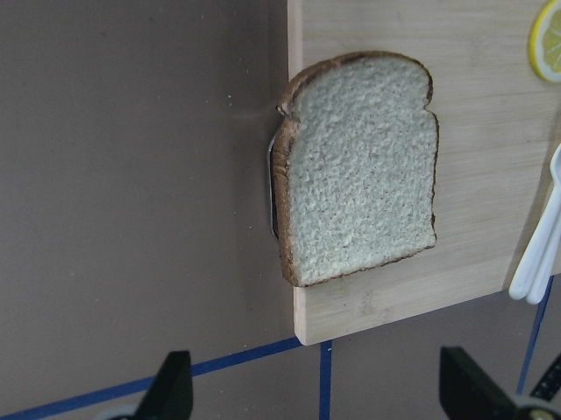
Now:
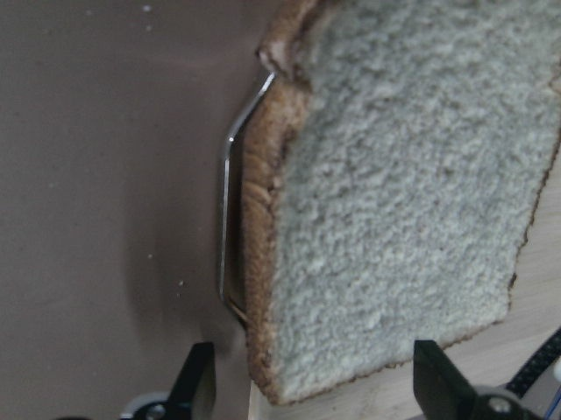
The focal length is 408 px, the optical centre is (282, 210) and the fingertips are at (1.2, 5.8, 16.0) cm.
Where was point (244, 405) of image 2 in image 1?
[290, 296]
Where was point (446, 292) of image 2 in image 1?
[390, 225]
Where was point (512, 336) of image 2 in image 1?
[464, 262]
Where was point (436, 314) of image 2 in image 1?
[386, 239]
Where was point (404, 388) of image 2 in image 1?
[390, 296]
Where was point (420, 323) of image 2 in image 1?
[377, 244]
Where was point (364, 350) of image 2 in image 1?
[345, 258]
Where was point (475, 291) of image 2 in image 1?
[409, 226]
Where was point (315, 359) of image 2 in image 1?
[317, 261]
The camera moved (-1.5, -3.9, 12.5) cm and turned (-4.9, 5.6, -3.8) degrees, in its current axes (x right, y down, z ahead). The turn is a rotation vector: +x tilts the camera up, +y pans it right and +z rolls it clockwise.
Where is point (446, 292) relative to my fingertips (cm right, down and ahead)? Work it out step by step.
Match in image 1: (390, 225)
Lens distortion: small
Corrected for the turn = (390, 225) rotated by (4.9, -5.6, 3.8) degrees = (348, 196)
Parallax in x = 348 - 446 = -98 px
Pixels from centre = 348 - 282 = 66 px
Depth = (focal length * move right - pixels from centre * move ahead) / parallax = (408 * (-1.5) - 66 * 12.5) / (-98) = (-612 - 825) / (-98) = -1437 / (-98) = 14.7 cm
Right of the camera = (x - centre x) * depth / focal length = (446 - 282) * 14.7 / 408 = 5.9 cm
Down from the camera = (y - centre y) * depth / focal length = (292 - 210) * 14.7 / 408 = 3.0 cm
From the fingertips = (right, down, depth) - fingertips = (5.9, 3.0, 14.7) - (1.2, 5.8, 16.0) = (4.7, -2.8, -1.3) cm
Between the fingers? no
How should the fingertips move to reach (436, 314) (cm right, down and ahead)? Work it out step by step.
Match in image 1: (386, 239)
Lens distortion: small
Corrected for the turn = (386, 239) rotated by (4.9, -5.6, 3.8) degrees = (343, 209)
Parallax in y = 209 - 314 = -105 px
Pixels from centre = 209 - 210 = -1 px
Depth = (focal length * move down - pixels from centre * move ahead) / parallax = (408 * (-3.9) - (-1) * 12.5) / (-105) = (-1591.2 - (-12.5)) / (-105) = -1578.7 / (-105) = 15.0 cm
Right of the camera = (x - centre x) * depth / focal length = (436 - 282) * 15.0 / 408 = 5.7 cm
Down from the camera = (y - centre y) * depth / focal length = (314 - 210) * 15.0 / 408 = 3.8 cm
From the fingertips = (right, down, depth) - fingertips = (5.7, 3.8, 15.0) - (1.2, 5.8, 16.0) = (4.5, -2.0, -1.0) cm
Between the fingers? no
